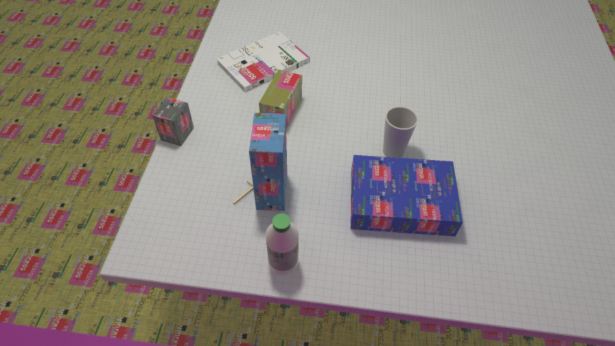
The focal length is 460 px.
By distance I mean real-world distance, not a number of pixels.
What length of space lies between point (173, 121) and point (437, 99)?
0.647 meters

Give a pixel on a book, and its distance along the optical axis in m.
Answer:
(262, 61), 1.222 m

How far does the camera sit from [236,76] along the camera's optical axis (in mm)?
1183

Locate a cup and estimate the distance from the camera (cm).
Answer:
[397,135], 97.5 cm

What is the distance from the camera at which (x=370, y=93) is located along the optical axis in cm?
118.3

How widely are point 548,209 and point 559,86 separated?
41.4cm

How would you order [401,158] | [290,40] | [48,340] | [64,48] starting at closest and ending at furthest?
[48,340] → [401,158] → [290,40] → [64,48]

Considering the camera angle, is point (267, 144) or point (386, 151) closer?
point (267, 144)

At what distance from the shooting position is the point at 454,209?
0.900 meters

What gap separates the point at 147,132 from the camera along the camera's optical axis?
204.3 cm

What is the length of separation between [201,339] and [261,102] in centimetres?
86.2

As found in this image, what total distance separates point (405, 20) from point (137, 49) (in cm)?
156.7

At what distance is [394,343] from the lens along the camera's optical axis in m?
1.497

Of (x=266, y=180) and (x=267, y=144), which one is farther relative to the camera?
(x=266, y=180)

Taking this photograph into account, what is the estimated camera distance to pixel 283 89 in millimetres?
1073

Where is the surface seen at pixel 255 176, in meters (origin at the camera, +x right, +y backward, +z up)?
(-0.097, -0.867, -0.007)

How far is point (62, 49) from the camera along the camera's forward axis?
94.14 inches

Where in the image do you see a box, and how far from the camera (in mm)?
[282, 95], 1061 mm

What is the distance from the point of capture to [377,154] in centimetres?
105.6

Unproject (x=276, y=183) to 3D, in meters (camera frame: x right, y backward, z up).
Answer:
(-0.060, -0.882, -0.020)
